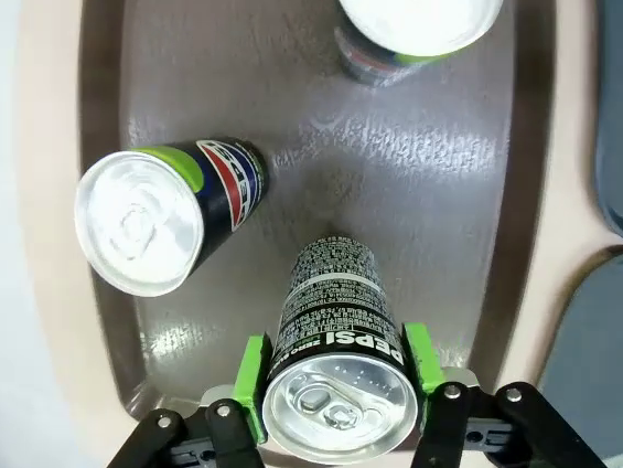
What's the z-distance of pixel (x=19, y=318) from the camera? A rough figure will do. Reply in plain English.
Its depth is about 12 inches.
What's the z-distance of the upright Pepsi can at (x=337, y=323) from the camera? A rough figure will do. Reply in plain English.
Its depth is about 5 inches.
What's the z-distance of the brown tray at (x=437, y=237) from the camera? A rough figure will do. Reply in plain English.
Its depth is about 10 inches.
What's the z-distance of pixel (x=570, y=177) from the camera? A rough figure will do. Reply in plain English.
Its depth is about 9 inches.
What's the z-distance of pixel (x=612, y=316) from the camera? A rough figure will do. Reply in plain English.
Its depth is about 10 inches.
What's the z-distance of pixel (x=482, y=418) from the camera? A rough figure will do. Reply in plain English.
Its depth is about 4 inches.
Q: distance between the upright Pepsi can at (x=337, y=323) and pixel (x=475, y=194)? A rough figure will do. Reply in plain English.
Estimated: 6 inches.
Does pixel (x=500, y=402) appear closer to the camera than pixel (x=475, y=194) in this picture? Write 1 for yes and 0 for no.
1
